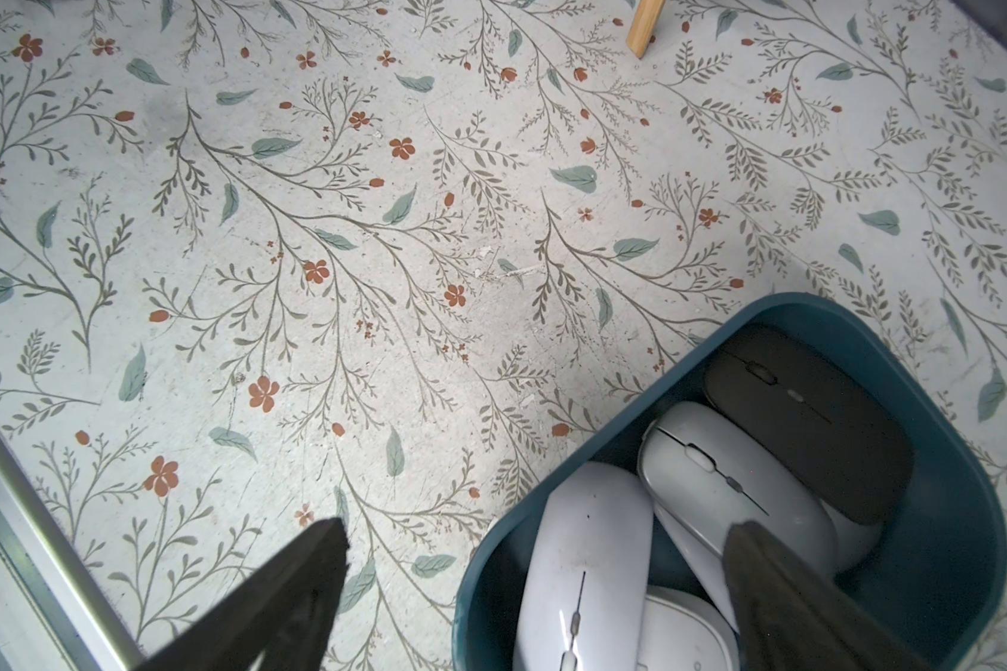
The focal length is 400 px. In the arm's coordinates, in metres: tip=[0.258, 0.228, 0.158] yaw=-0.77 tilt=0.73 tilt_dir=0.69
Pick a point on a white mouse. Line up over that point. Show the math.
White mouse: pixel (584, 597)
Spot straight below the gripper: (520, 473)
Gap right in the picture ≈ 0.030 m
Gap up in the picture ≈ -0.048 m
Picture right, in the arm's axes = (cos(yaw), sin(yaw)) = (cos(-0.77), sin(-0.77)) = (0.718, -0.696)
Picture up, in the arm's axes = (-sin(yaw), cos(yaw)) = (0.696, 0.718)
Move = gap right × picture right + gap up × picture up = 0.030 × (0.718, -0.696) + (-0.048) × (0.696, 0.718) = (-0.012, -0.055) m
New position = tip + move = (0.258, 0.228) + (-0.012, -0.055) = (0.246, 0.173) m
Distance to move = √((-0.012)² + (-0.055)²) = 0.056 m
Lined up to begin with (within 0.02 m)? 0.056 ≥ 0.02, so no
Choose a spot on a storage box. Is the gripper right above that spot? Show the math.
Storage box: pixel (926, 584)
Spot straight below the gripper: (520, 473)
Gap right in the picture ≈ 0.199 m
Gap up in the picture ≈ -0.045 m
Picture right, in the arm's axes = (cos(yaw), sin(yaw)) = (cos(-0.77), sin(-0.77)) = (0.718, -0.696)
Picture up, in the arm's axes = (-sin(yaw), cos(yaw)) = (0.696, 0.718)
Move = gap right × picture right + gap up × picture up = 0.199 × (0.718, -0.696) + (-0.045) × (0.696, 0.718) = (0.112, -0.171) m
New position = tip + move = (0.258, 0.228) + (0.112, -0.171) = (0.370, 0.057) m
Distance to move = √(0.112² + (-0.171)²) = 0.204 m
Lined up (within 0.02 m)? 0.204 ≥ 0.02, so no
